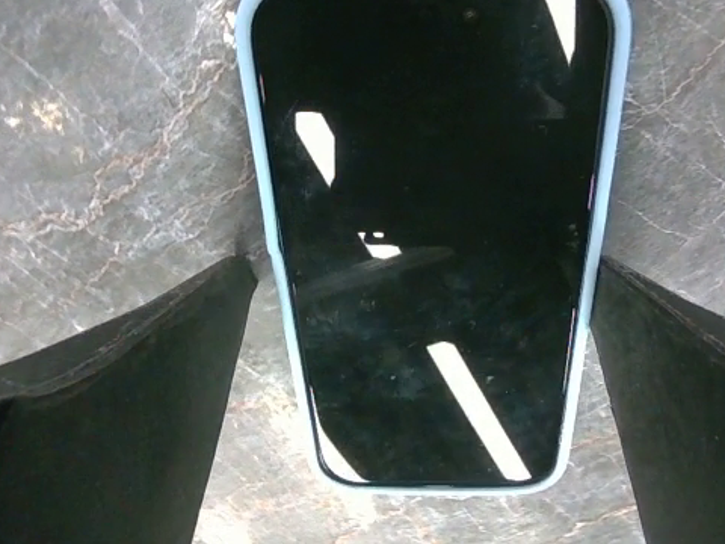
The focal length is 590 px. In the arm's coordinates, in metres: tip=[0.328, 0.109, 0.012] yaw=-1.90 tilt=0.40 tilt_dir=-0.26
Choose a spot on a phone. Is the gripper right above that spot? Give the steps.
Phone: pixel (432, 97)
Going straight down, the gripper lands at: (417, 268)
Gap right in the picture ≈ 0.004 m
Gap up in the picture ≈ 0.048 m
Picture right, in the arm's axes = (cos(yaw), sin(yaw)) = (cos(-1.90), sin(-1.90)) = (-0.323, -0.946)
Picture up, in the arm's axes = (-sin(yaw), cos(yaw)) = (0.946, -0.323)
Move = gap right × picture right + gap up × picture up = 0.004 × (-0.323, -0.946) + 0.048 × (0.946, -0.323) = (0.044, -0.019) m
Goal = tip + move = (0.328, 0.109) + (0.044, -0.019) = (0.372, 0.090) m
Length of the move = √(0.044² + (-0.019)²) = 0.048 m
Lined up (within 0.02 m)? 0.048 ≥ 0.02, so no
